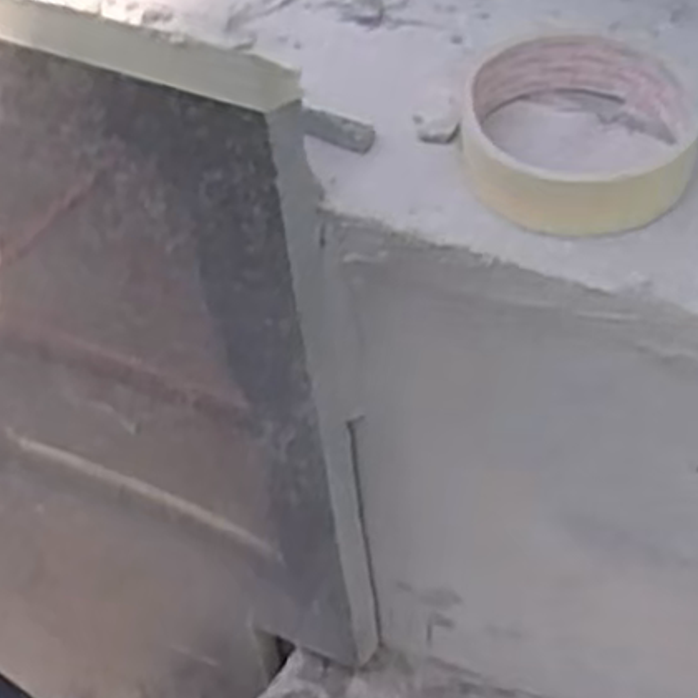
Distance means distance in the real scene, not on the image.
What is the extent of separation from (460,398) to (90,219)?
15.9 cm

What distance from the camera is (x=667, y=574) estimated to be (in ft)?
1.507

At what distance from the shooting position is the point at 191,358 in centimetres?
46.4

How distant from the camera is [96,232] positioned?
1.417ft

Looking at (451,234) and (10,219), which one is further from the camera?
(10,219)

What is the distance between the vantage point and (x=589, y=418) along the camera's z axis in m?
0.409

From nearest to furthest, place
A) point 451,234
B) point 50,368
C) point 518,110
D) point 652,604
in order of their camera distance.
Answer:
point 451,234 → point 518,110 → point 652,604 → point 50,368

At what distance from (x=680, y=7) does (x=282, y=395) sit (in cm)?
23.1

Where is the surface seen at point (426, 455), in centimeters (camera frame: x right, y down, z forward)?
(3.4, 4.7, 47.5)

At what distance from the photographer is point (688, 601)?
1.530 feet

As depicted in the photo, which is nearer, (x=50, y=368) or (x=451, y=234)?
(x=451, y=234)

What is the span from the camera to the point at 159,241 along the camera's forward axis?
1.367 ft

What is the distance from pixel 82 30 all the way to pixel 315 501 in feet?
0.787

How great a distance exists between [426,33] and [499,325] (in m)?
0.140

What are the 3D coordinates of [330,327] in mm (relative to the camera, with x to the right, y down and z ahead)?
(-7, -8, 423)

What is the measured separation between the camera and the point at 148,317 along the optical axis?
0.457 m

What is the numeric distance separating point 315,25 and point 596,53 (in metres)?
0.125

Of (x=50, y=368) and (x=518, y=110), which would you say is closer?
(x=518, y=110)

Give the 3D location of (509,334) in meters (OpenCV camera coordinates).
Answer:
(0.058, -0.005, 0.392)

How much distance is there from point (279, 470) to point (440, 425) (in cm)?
8.6

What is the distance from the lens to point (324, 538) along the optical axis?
1.731 feet

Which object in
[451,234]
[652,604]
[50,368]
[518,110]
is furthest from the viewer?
[50,368]

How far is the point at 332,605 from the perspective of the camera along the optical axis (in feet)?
1.884
